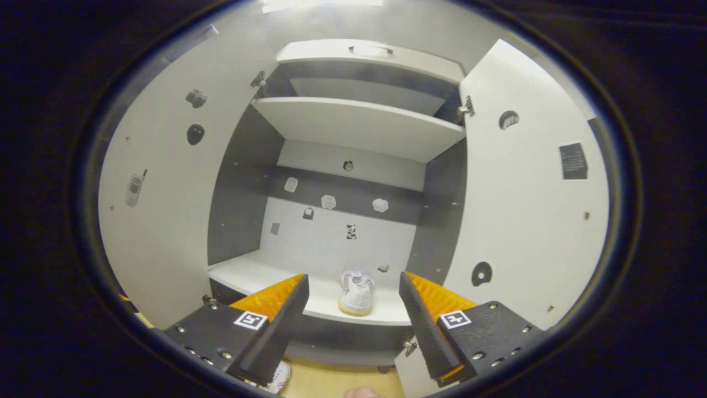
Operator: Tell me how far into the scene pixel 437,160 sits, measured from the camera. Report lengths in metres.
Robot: 0.480 metres
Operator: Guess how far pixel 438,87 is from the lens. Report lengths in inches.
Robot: 13.8 inches
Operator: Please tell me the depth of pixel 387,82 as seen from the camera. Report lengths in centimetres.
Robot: 38.5 centimetres
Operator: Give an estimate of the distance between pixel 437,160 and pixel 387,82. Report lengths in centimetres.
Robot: 30.1 centimetres
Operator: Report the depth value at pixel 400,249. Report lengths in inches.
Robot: 22.7 inches
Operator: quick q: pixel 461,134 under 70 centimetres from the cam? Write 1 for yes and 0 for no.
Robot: 1
